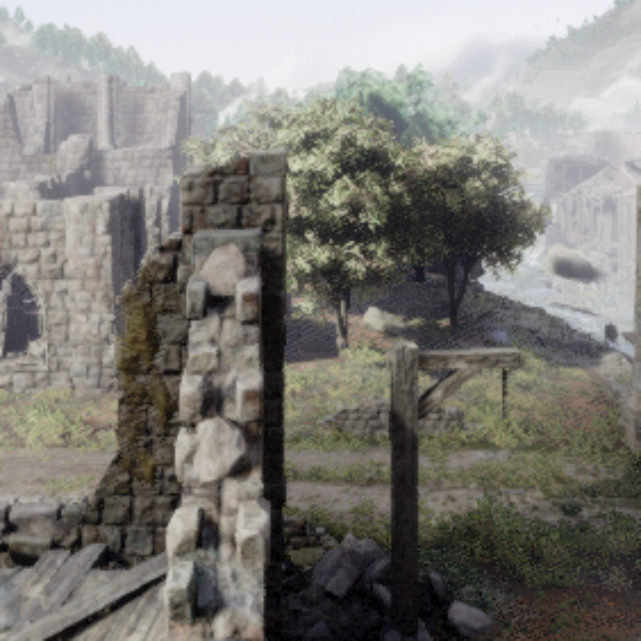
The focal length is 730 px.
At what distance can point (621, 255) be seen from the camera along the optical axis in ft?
236

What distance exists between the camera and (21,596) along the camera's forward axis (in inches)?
347

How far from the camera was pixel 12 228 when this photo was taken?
21.1 meters

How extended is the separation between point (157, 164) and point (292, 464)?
2753 centimetres

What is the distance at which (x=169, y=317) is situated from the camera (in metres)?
9.66

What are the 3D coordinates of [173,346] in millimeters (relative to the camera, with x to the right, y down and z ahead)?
(-1964, 293, 9757)

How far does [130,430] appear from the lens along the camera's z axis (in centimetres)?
1000

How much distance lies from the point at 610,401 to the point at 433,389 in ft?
48.4

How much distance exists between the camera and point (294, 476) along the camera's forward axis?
655 inches

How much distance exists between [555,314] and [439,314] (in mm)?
9068

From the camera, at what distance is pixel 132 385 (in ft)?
32.1

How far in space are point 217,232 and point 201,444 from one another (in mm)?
2681

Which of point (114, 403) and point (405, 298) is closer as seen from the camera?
point (114, 403)

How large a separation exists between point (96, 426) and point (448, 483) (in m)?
9.40

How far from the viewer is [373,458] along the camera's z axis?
56.9 feet

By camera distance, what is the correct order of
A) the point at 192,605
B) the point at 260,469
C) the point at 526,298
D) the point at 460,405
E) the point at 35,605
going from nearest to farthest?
the point at 192,605
the point at 260,469
the point at 35,605
the point at 460,405
the point at 526,298

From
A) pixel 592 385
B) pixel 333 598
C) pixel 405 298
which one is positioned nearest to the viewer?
pixel 333 598

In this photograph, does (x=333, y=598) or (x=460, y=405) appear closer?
(x=333, y=598)

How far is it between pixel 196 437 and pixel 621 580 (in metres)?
8.68

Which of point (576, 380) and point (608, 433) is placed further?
point (576, 380)

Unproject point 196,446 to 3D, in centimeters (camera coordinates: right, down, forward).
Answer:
(-117, 113, 703)

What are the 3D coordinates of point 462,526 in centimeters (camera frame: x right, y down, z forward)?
(257, 364, 1430)

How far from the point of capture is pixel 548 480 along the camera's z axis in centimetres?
1611
